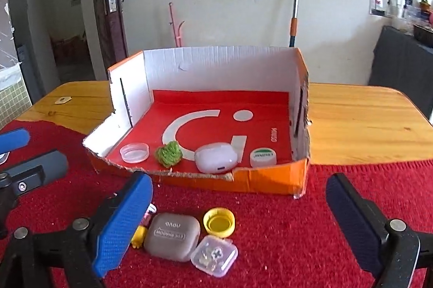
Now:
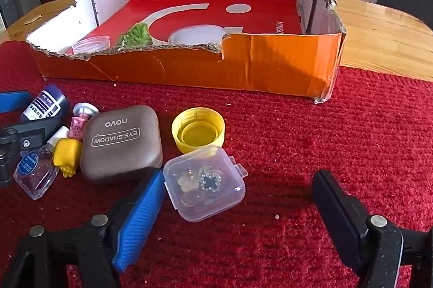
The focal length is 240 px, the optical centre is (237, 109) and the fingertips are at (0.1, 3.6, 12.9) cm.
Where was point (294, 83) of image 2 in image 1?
[278, 188]
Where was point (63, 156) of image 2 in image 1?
[135, 236]
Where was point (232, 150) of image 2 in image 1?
[240, 232]
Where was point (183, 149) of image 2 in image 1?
[210, 232]
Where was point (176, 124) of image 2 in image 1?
[206, 218]
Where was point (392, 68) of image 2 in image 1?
[361, 157]
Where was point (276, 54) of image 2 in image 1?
[265, 177]
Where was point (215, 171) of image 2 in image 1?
[219, 248]
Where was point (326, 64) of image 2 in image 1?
[298, 176]
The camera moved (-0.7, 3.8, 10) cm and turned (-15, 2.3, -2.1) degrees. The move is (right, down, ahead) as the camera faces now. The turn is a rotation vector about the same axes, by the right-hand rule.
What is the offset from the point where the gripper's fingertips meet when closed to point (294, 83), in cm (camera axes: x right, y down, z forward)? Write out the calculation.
Match in image 1: (278, 188)
Lens distortion: too large to triangulate
Estimated depth ≈ 16.1 cm
Right of the camera = (x - centre x) · depth / focal length = (294 - 237) · 16.1 / 240 = 3.8 cm
Down from the camera = (y - centre y) · depth / focal length = (83 - 109) · 16.1 / 240 = -1.7 cm
From the fingertips = (right, down, depth) - fingertips = (3.8, -1.7, 16.1) - (0.1, 3.6, 12.9) = (3.7, -5.3, 3.2) cm
Would the fingertips close on that exact spot? no
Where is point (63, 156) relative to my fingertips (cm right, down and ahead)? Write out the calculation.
Match in image 1: (135, 236)
Lens distortion: too large to triangulate
Estimated depth ≈ 11.2 cm
Right of the camera ≈ -10.3 cm
Down from the camera ≈ 2.8 cm
From the fingertips = (right, down, depth) - fingertips = (-10.3, 2.8, 11.2) - (0.1, 3.6, 12.9) = (-10.4, -0.8, -1.7) cm
Would the fingertips close on that exact spot? no
